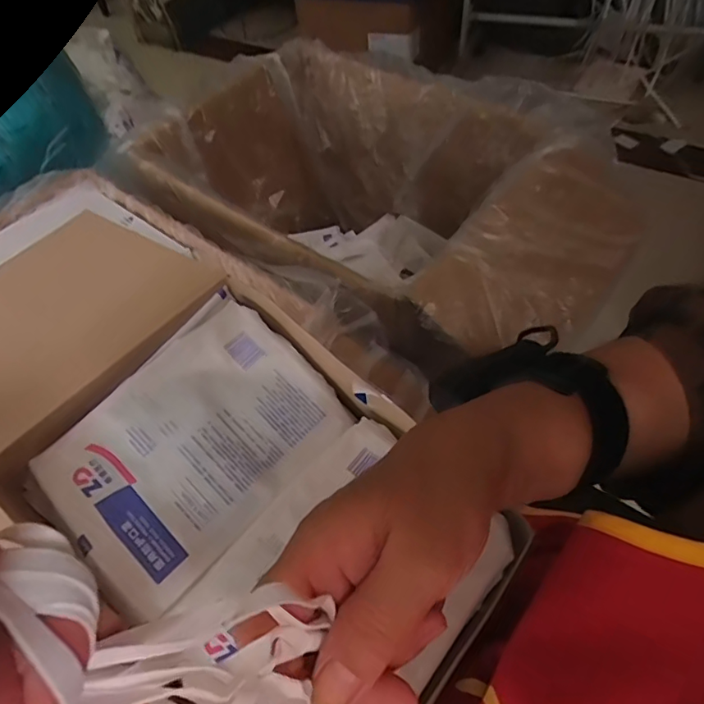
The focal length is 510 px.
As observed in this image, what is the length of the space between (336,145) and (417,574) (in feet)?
3.557

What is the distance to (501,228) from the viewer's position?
67.8 cm

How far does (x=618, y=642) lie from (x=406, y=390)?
35.6 centimetres

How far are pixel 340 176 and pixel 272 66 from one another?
0.880 feet

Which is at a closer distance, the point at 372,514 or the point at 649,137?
the point at 372,514

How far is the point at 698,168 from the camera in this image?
1910 millimetres

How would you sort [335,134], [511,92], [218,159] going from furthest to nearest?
[335,134], [218,159], [511,92]

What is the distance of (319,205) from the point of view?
4.210 ft

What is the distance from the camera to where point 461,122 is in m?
0.906

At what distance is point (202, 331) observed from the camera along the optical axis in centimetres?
35.8

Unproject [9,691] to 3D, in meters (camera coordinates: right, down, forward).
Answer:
(-0.068, 0.068, 0.102)

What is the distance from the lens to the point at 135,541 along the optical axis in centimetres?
30.3

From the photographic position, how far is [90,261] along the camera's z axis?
36.1 cm

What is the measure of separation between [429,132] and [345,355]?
59.7 cm

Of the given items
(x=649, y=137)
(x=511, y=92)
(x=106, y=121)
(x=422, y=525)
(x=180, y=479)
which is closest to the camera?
(x=422, y=525)

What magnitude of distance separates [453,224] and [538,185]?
0.356 meters

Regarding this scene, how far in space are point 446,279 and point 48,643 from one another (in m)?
0.569

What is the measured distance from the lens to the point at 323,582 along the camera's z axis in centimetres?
18.6

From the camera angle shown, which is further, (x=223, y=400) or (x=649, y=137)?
(x=649, y=137)

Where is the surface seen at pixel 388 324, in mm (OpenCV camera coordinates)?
(45, -34, 627)

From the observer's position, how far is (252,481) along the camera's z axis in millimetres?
329

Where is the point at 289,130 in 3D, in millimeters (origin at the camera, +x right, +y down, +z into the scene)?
(-134, -475, 1099)

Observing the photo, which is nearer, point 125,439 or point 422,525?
point 422,525
